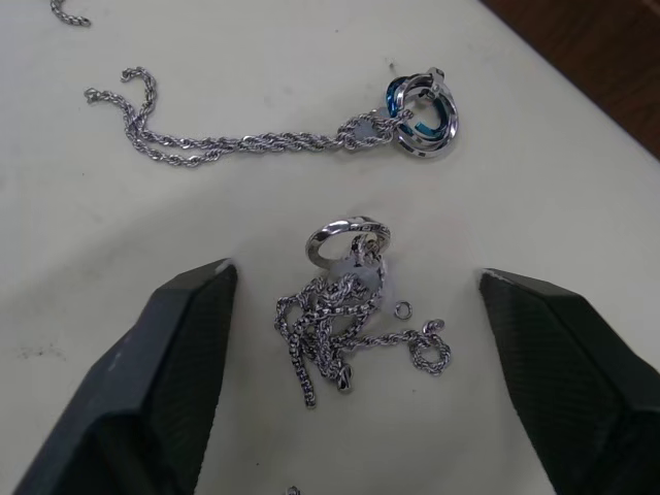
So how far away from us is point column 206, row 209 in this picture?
Depth: 11.3 cm.
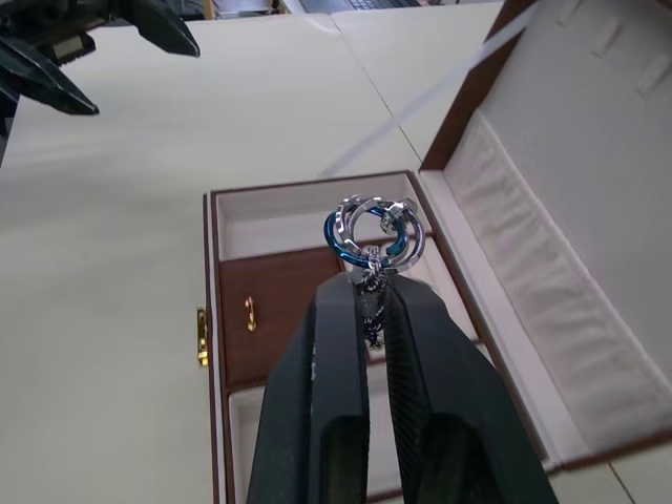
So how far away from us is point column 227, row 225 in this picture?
Depth: 30.4 cm.
